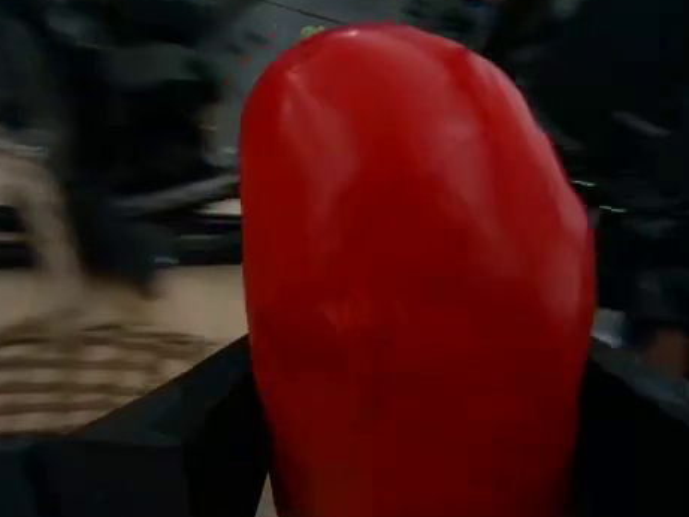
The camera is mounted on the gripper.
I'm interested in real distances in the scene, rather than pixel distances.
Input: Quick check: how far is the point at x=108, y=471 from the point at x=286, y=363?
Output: The point at x=286, y=363 lies at a distance from the point at x=108, y=471 of about 1.3 in.
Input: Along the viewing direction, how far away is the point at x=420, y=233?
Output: The point at x=420, y=233 is at a depth of 2.7 in.
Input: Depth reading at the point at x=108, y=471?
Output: The range from the camera to the point at x=108, y=471 is 1.8 in.
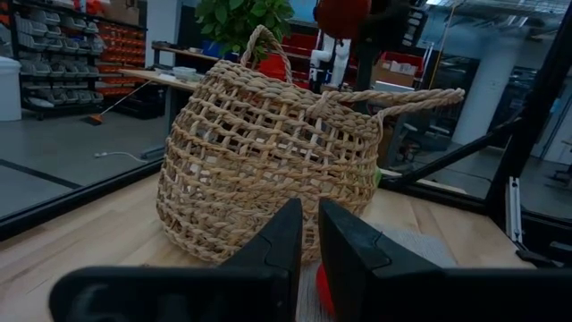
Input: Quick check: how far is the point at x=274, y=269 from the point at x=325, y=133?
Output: The point at x=325, y=133 lies at a distance from the point at x=274, y=269 of about 8.7 in.
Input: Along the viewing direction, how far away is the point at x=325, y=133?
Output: The point at x=325, y=133 is at a depth of 10.6 in.
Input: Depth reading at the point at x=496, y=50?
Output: The range from the camera to the point at x=496, y=50 is 180.8 in.
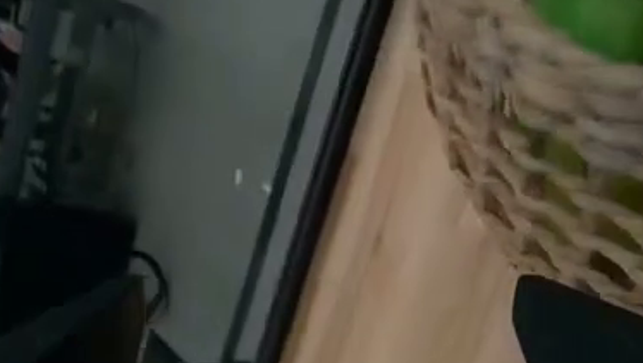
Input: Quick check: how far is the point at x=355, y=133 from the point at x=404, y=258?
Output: The point at x=404, y=258 lies at a distance from the point at x=355, y=133 of about 5.1 in.
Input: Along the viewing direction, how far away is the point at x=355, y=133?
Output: The point at x=355, y=133 is at a depth of 20.5 in.
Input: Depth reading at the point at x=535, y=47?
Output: The range from the camera to the point at x=535, y=47 is 6.8 in.
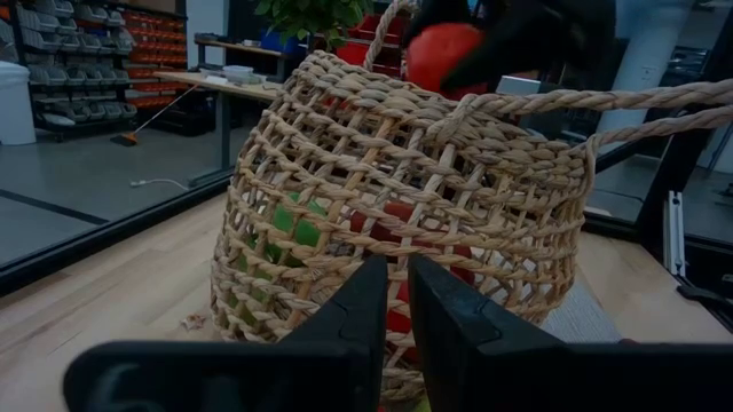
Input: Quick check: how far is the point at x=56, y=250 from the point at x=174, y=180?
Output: The point at x=174, y=180 lies at a distance from the point at x=56, y=250 of about 108.5 in.
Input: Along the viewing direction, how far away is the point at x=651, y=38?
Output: The point at x=651, y=38 is at a depth of 171.8 in.
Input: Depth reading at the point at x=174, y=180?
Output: The range from the camera to the point at x=174, y=180 is 112.4 in.
